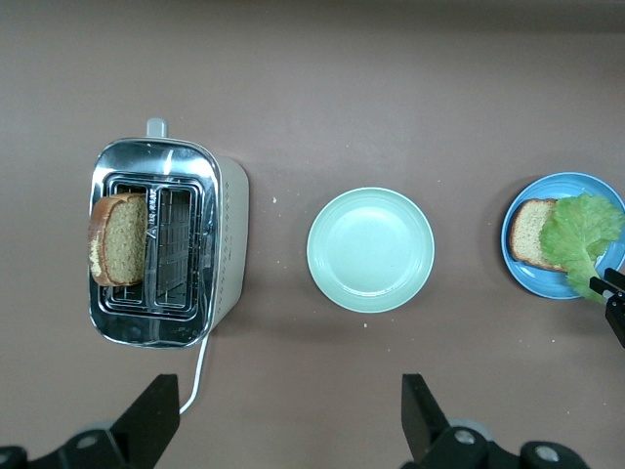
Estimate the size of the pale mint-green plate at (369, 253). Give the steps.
Actual span ≈ 19.9 cm
Edge pixels: (307, 250), (434, 250)
Span in pixels = 434 - 307 = 127 px
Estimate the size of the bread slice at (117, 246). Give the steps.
Actual span ≈ 10.1 cm
Edge pixels: (117, 194), (117, 285)
Span in pixels = 285 - 194 = 91 px
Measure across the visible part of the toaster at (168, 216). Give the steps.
Actual span ≈ 24.4 cm
Edge pixels: (163, 346), (171, 139)
Span in pixels = √((171 - 163)² + (346 - 139)²) = 207 px
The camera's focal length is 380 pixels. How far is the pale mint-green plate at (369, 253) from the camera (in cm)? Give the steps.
Depth = focal length × actual span / span in pixels = 380 × 19.9 / 127 = 59.5 cm
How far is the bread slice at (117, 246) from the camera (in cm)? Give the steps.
Depth = focal length × actual span / span in pixels = 380 × 10.1 / 91 = 42.2 cm
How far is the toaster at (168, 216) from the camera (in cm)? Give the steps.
Depth = focal length × actual span / span in pixels = 380 × 24.4 / 207 = 44.8 cm
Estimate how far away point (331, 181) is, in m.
0.606
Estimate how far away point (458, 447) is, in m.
0.099
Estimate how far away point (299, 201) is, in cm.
61.1
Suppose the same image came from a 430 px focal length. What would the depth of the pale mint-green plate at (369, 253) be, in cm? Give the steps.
Depth = focal length × actual span / span in pixels = 430 × 19.9 / 127 = 67.4 cm
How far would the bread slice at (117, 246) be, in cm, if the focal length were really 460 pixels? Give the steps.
Depth = focal length × actual span / span in pixels = 460 × 10.1 / 91 = 51.1 cm
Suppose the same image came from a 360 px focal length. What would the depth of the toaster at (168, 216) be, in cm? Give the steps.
Depth = focal length × actual span / span in pixels = 360 × 24.4 / 207 = 42.4 cm
